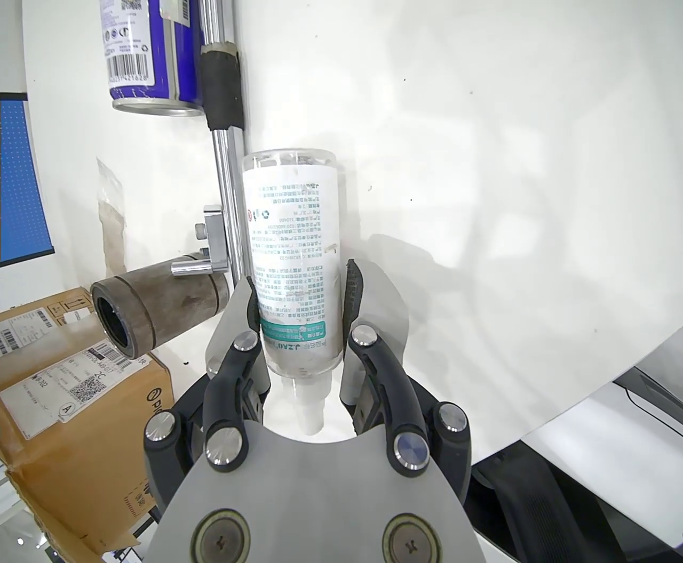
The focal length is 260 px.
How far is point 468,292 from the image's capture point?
10.0cm

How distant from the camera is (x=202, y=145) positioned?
152 millimetres

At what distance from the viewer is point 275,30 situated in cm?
10.5

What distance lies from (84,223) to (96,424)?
23.0cm

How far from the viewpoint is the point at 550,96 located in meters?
0.068

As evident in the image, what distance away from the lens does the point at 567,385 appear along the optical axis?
8.9cm

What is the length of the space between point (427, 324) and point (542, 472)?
0.640 meters

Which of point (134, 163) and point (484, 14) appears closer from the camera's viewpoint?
point (484, 14)

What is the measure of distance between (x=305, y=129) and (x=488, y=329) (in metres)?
0.116

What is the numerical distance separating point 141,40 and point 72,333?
0.361m

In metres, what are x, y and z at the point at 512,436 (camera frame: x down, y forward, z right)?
(0.074, 0.107, 0.085)

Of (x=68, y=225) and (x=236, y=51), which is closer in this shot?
(x=236, y=51)

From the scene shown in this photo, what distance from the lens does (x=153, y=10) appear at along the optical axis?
9.8 cm

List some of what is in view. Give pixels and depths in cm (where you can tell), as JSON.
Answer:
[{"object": "dark metal cylinder", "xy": [153, 308], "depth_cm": 14.7}, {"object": "clear spray bottle", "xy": [292, 240]}, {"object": "steel rod", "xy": [227, 176], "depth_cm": 13.2}, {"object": "blue-and-white can", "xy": [145, 54], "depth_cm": 10.3}]

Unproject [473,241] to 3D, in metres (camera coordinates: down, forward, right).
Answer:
(-0.012, 0.093, 0.055)

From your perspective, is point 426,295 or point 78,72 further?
point 78,72

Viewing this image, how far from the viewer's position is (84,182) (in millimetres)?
262

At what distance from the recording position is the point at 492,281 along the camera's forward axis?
9.4cm
